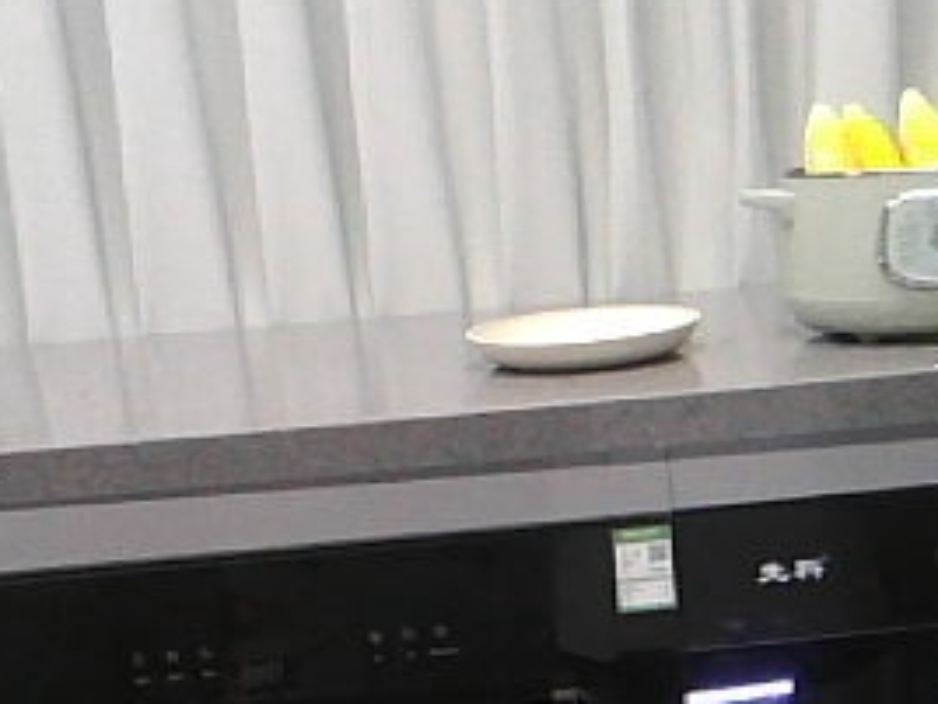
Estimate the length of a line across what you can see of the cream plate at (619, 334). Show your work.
True size ≈ 17.0 cm
Edges: (482, 349), (694, 326)
Size in pixels = √((694 - 482)² + (349 - 326)²) = 213 px
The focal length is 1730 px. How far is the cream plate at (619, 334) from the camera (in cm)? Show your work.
Distance = focal length × true size / size in pixels = 1730 × 17.0 / 213 = 138.1 cm
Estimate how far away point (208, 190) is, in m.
1.782
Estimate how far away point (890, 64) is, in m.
1.766
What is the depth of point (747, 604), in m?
1.301
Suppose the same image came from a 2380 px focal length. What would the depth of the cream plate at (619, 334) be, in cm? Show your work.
Distance = focal length × true size / size in pixels = 2380 × 17.0 / 213 = 190.0 cm
